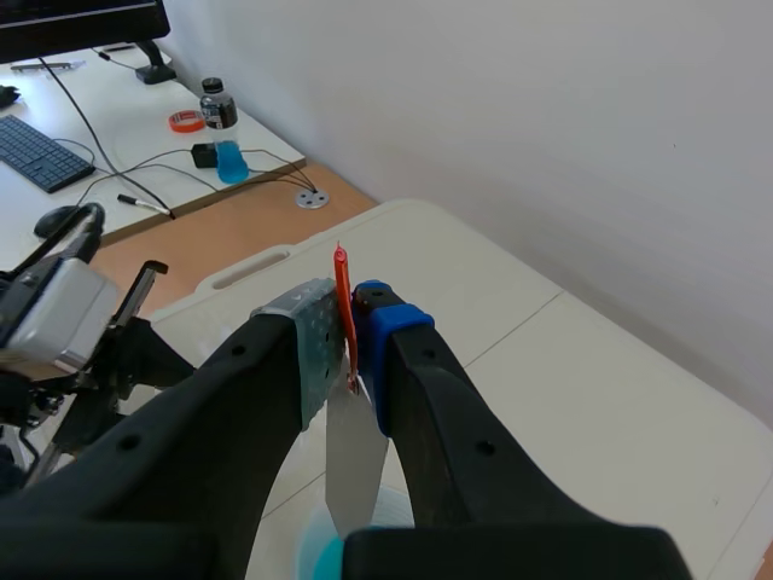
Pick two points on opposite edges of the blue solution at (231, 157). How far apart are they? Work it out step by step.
Physical span ≈ 9.0 cm
Opposite edges: (230, 141), (234, 182)
Span in pixels = sqrt((234 - 230)^2 + (182 - 141)^2) = 41 px
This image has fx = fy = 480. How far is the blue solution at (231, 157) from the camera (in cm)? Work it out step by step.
Distance = focal length * physical span / span in pixels = 480 * 9.0 / 41 = 105.4 cm
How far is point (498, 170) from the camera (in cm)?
75.0
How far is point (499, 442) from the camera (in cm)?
6.7
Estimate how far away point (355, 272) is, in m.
0.581
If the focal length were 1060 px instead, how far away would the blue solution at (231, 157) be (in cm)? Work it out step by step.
Distance = focal length * physical span / span in pixels = 1060 * 9.0 / 41 = 232.7 cm
